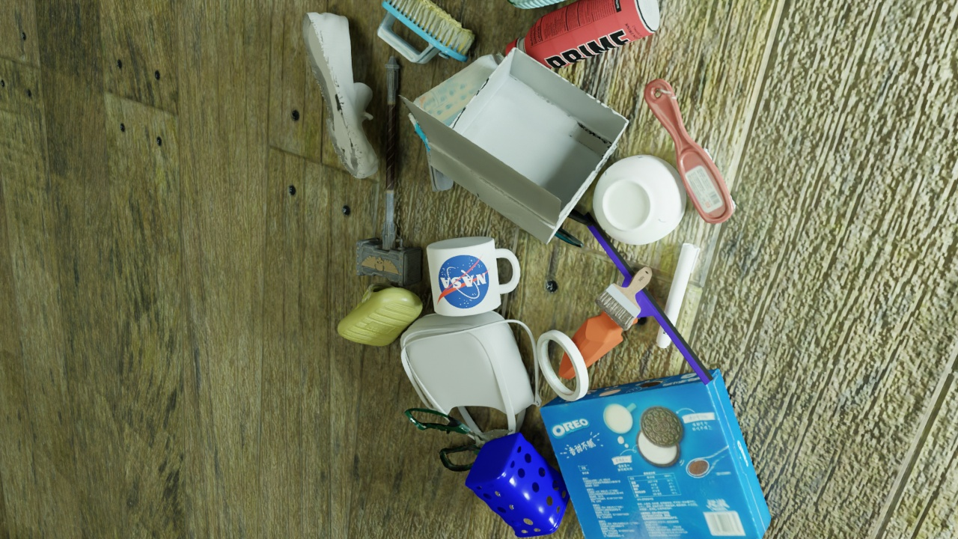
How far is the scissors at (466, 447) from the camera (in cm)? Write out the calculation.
Opposite edges: (405, 410), (502, 436)
Real size across the view ~ 14.9 cm
Size in pixels = sqrt((502 - 405)**2 + (436 - 410)**2) = 100 px
Focal length ~ 690 px
Distance = focal length * real size / size in pixels = 690 * 14.9 / 100 = 102.8 cm
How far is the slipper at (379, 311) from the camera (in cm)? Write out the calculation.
Opposite edges: (404, 288), (358, 343)
Real size across the view ~ 10.8 cm
Size in pixels = sqrt((404 - 358)**2 + (343 - 288)**2) = 72 px
Distance = focal length * real size / size in pixels = 690 * 10.8 / 72 = 103.5 cm
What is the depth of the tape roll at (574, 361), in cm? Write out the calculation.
Opposite edges: (545, 332), (579, 399)
Real size across the view ~ 9.6 cm
Size in pixels = sqrt((579 - 545)**2 + (399 - 332)**2) = 75 px
Distance = focal length * real size / size in pixels = 690 * 9.6 / 75 = 88.3 cm
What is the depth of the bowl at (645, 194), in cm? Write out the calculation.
Opposite edges: (592, 200), (686, 200)
Real size across the view ~ 10.9 cm
Size in pixels = 686 - 592 = 94 px
Distance = focal length * real size / size in pixels = 690 * 10.9 / 94 = 80.0 cm
